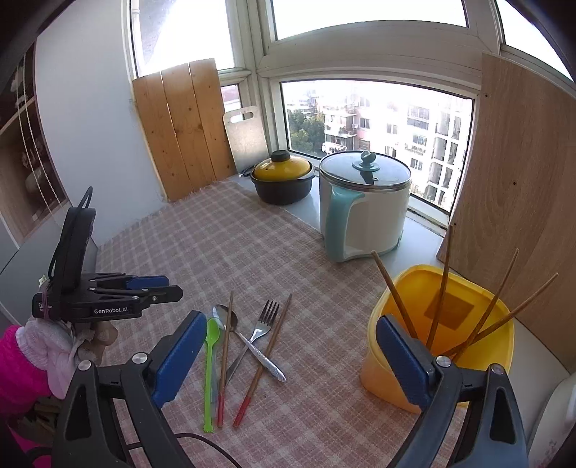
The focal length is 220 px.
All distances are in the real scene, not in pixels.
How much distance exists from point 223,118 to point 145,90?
288 mm

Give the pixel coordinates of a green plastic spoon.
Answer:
(212, 334)

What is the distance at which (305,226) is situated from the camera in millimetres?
483

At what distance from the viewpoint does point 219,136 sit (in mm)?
650

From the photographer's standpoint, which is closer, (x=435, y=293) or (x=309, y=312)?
(x=435, y=293)

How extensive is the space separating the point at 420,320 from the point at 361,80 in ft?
1.811

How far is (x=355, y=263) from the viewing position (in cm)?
38.8

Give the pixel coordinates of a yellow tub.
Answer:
[389, 370]

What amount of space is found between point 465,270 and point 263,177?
495 mm

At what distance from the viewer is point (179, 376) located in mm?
74

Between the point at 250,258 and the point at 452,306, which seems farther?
the point at 250,258

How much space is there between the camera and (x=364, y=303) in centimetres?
32.6

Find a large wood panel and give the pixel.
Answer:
(521, 180)

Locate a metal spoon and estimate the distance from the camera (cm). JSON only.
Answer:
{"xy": [226, 317], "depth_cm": 32.7}

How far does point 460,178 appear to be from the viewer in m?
0.363

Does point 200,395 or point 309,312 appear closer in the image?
point 200,395

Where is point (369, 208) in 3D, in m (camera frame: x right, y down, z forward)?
(0.121, -0.063, 0.315)

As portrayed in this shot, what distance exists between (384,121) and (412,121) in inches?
3.13

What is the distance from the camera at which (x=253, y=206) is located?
56.8cm

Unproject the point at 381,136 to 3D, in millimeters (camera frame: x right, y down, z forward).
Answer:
(240, -297, 491)

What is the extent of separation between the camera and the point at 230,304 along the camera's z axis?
341 millimetres

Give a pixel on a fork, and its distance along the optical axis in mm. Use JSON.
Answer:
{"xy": [268, 314], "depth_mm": 327}
